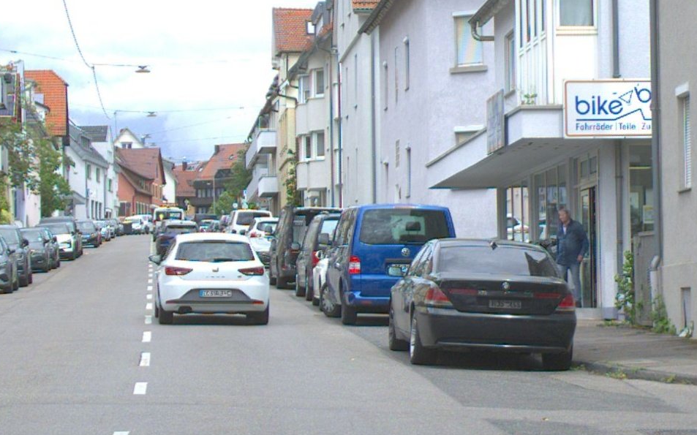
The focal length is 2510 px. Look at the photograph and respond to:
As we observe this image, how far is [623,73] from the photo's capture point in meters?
41.4

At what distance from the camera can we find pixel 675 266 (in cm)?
3493

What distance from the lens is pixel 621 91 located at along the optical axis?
133ft

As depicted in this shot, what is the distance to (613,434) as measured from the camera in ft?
62.5

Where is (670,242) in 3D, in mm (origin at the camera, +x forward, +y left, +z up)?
(37395, -4810, -369)

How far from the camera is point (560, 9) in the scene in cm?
4240

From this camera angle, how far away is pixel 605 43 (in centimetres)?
4151

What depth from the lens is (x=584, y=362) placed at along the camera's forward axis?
2923 centimetres

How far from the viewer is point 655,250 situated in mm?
38096

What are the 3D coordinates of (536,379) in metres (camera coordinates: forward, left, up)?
(26.84, -2.01, -1.73)

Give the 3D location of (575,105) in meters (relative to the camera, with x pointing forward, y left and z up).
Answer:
(40.62, -3.67, 1.80)

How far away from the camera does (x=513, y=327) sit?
1113 inches
